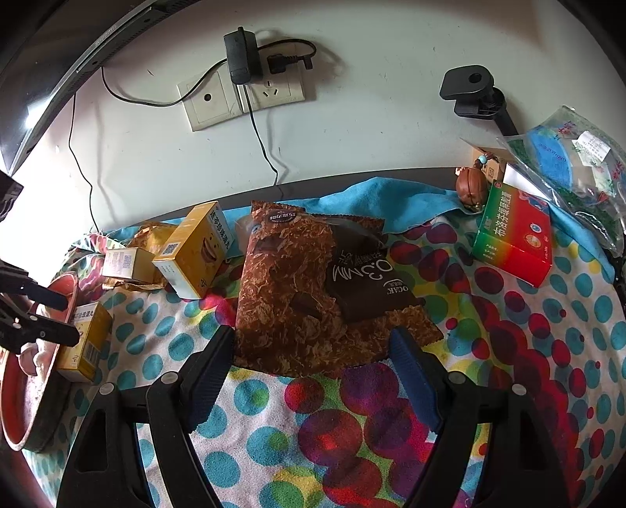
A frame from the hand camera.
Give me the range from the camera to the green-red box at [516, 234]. 13.9cm
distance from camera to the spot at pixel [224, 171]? 32.9cm
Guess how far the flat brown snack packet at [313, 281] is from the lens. 12.9cm
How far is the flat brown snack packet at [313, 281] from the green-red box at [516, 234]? 16.6cm
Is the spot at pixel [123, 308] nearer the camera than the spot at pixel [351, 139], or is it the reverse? The spot at pixel [123, 308]
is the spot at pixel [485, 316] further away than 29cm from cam No
